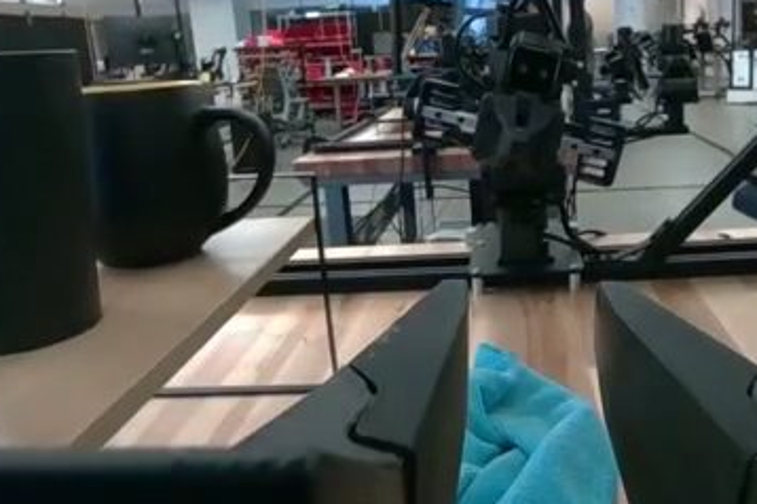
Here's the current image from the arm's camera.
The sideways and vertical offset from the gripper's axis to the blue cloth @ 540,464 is 24 mm right and 225 mm down.
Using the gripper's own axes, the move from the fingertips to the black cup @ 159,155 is 201 mm left, 60 mm down and 291 mm forward.
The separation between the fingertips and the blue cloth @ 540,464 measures 317 mm.
